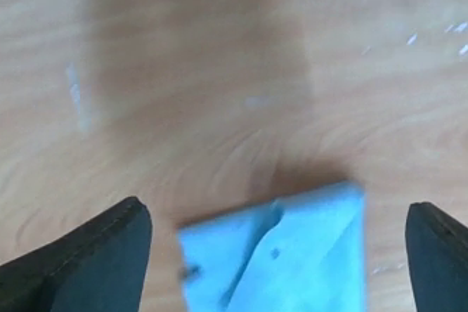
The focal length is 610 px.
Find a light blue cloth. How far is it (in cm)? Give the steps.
Location: (273, 256)
Opposite edges: (189, 307), (364, 288)
Apparent size = sqrt((364 - 189)**2 + (307 - 288)**2) = 176 px
Real size ~ 6.7 cm
Distance = focal length * real size / apparent size = 610 * 6.7 / 176 = 23.2 cm
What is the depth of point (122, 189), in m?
0.204
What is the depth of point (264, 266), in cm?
21.5
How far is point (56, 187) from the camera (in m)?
0.200
